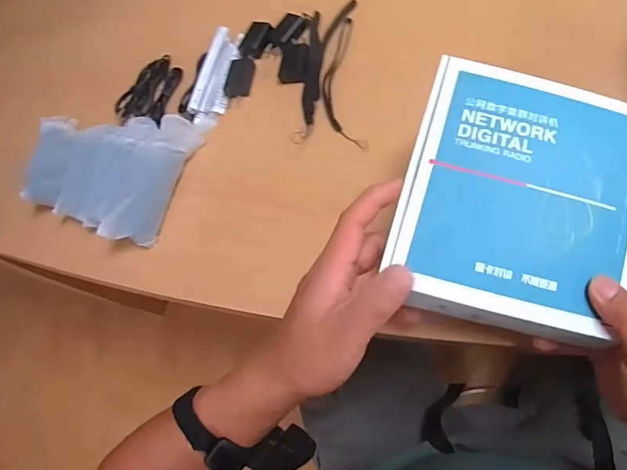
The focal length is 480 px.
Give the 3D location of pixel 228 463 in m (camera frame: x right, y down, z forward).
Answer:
(-0.073, 0.184, 0.355)

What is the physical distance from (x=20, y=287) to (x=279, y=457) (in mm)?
1640

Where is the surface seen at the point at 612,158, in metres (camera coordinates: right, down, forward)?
(0.206, -0.051, 0.284)

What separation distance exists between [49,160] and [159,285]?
0.232 m

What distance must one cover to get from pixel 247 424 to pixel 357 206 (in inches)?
6.94

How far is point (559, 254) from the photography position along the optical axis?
284 mm

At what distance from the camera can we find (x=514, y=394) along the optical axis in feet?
3.031

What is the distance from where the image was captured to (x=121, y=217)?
496 mm

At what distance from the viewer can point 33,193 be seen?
0.563 m

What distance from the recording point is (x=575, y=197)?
0.936ft

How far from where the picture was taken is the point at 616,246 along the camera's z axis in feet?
0.901

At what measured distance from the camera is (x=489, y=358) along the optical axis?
104.9cm

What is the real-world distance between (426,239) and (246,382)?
0.520 ft

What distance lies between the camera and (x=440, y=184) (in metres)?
0.310

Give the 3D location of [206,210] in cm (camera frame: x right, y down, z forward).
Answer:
(-11.7, -2.5, 51.4)

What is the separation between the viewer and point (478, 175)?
1.000 feet
